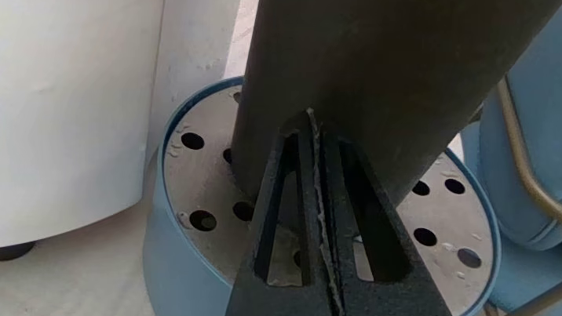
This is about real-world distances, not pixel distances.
straight-line distance point [118, 49] to point [286, 40]: 0.053 m
distance from camera to point [284, 125]: 0.129 m
dist point [42, 208] to point [55, 205]: 0.004 m
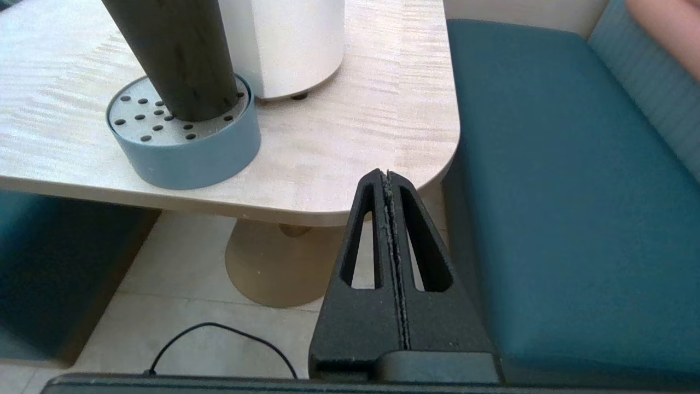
straight-line distance point [618, 192] to point [554, 321]: 0.354 m
distance from camera to point [576, 363]: 0.536 m
dist point [201, 156] to point [279, 297]: 0.794 m
